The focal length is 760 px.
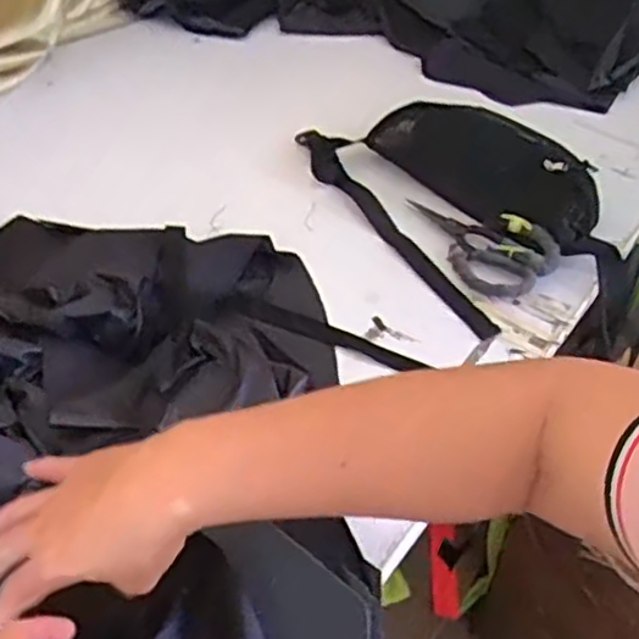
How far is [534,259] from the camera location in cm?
77.3

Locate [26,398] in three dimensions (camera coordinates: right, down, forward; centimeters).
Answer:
(-22.8, 6.2, 60.5)

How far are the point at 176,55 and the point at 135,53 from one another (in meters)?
0.056

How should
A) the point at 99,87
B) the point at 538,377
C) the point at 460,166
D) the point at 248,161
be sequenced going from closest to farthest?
the point at 538,377 → the point at 460,166 → the point at 248,161 → the point at 99,87

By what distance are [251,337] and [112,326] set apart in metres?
0.122

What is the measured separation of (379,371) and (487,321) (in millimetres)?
128

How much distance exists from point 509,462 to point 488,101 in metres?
0.721

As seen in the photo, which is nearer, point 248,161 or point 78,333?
point 78,333

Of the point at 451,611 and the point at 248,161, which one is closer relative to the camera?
the point at 248,161

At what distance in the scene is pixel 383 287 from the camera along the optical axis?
75.9cm

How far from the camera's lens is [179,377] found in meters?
0.652

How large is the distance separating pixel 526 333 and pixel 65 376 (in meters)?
0.417

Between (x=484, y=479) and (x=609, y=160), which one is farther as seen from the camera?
(x=609, y=160)

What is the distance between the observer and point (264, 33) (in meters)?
1.108

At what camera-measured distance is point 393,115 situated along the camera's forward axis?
90.6 centimetres

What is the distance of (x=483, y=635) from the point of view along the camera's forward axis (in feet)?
3.776

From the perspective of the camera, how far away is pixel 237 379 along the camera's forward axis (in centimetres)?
66.1

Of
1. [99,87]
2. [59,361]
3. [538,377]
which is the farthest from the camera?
[99,87]

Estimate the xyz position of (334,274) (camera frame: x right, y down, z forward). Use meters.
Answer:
(0.016, -0.045, 0.776)

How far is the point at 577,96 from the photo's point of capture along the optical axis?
3.313ft

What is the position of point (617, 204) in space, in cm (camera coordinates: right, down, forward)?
(36.2, -14.0, 91.1)

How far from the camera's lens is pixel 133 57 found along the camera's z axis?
109.2 centimetres

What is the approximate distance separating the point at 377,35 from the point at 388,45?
0.025m
